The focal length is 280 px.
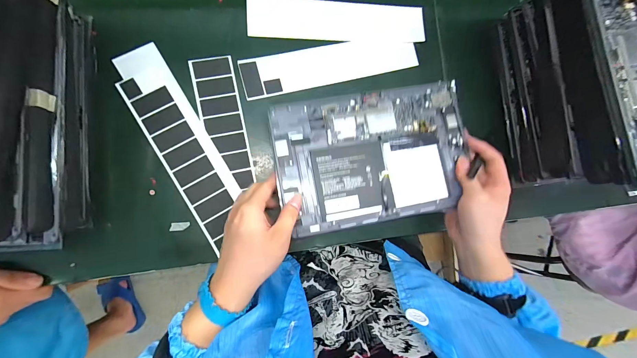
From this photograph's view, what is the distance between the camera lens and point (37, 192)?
246 mm

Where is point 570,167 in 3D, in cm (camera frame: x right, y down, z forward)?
(31.2, -1.5, 34.0)

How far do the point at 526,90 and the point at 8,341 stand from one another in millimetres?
820

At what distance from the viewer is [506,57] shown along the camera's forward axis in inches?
16.47

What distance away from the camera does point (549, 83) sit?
354 millimetres

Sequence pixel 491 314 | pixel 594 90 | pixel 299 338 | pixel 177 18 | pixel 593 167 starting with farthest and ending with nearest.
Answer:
pixel 177 18 > pixel 593 167 > pixel 594 90 > pixel 491 314 > pixel 299 338

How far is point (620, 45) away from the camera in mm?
282

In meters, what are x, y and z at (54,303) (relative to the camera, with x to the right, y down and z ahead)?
(-0.451, 0.213, 0.470)

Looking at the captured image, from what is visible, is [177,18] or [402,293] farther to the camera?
[177,18]

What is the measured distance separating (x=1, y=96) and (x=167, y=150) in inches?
6.57

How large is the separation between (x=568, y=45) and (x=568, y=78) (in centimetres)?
3.7

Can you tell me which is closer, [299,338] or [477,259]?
[299,338]

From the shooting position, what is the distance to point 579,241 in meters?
0.714

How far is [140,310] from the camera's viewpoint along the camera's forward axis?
97.9 cm

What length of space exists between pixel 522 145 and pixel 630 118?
0.136 metres

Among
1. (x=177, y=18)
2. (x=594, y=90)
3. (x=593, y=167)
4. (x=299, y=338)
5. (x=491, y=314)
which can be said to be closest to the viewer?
(x=299, y=338)

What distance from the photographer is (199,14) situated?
0.384m

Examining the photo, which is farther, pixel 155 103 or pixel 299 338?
pixel 155 103

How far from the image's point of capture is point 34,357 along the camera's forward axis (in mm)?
409

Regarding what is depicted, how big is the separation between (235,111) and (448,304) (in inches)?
13.57

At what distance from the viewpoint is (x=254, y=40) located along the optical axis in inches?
15.50

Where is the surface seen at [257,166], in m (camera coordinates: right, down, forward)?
(-0.086, -0.018, 0.386)

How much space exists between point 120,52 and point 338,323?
1.412ft
